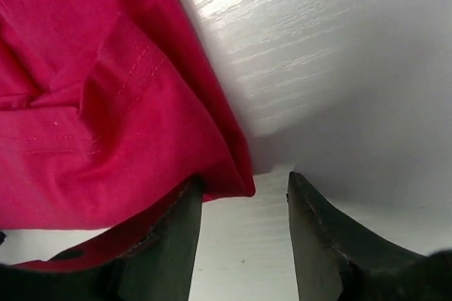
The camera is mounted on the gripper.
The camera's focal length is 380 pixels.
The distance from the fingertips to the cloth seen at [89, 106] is seven centimetres.
